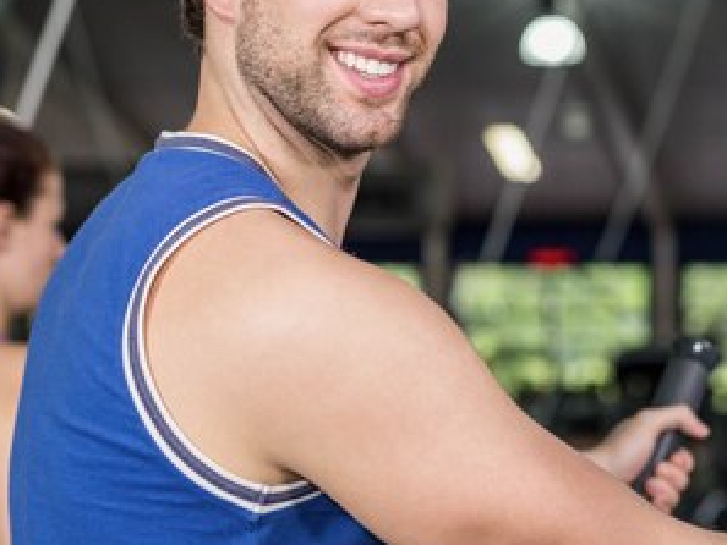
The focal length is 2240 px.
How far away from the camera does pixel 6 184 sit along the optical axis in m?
2.50

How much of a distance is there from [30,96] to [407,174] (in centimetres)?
1064

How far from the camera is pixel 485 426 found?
1156mm

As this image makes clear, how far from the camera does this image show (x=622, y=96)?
18.2m

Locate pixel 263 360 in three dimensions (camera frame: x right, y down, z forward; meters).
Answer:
(-0.05, 0.05, 1.16)

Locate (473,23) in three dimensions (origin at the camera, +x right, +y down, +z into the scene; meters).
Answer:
(0.87, -1.97, 17.59)

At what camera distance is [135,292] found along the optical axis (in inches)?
48.0

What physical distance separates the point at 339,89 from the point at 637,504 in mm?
326

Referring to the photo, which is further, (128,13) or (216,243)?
(128,13)

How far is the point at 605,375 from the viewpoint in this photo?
20528 mm

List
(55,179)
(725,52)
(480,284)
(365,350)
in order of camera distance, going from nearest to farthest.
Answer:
1. (365,350)
2. (55,179)
3. (725,52)
4. (480,284)

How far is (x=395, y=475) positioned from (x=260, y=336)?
10 centimetres

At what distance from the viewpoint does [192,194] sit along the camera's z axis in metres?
1.23

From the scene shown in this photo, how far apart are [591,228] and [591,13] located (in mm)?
3451

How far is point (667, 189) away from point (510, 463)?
1878 centimetres

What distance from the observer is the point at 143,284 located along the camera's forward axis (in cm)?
122

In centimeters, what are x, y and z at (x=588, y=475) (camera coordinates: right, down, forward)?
(12, 11, 119)

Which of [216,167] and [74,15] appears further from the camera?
[74,15]

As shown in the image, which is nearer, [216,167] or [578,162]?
[216,167]

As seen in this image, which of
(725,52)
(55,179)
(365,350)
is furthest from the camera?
(725,52)

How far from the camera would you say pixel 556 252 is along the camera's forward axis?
61.7 ft

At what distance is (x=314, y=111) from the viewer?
1.36 meters

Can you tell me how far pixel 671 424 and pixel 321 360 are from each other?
2.25 feet
